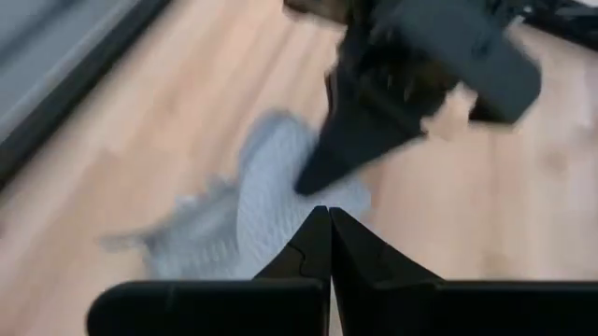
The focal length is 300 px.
> From the camera's point of view, which is nearer: pixel (x=350, y=135) or pixel (x=127, y=13)?
Pixel (x=350, y=135)
> Is pixel (x=459, y=284) at a shallower depth than pixel (x=53, y=275)? Answer yes or no.
Yes
> How far is pixel (x=373, y=61) from where the picture was taken?
About 143 mm
> pixel (x=409, y=141) further than 70 mm from cam
Answer yes or no.
Yes
> Can you tell how far pixel (x=305, y=202) is from the camera?
About 183 mm
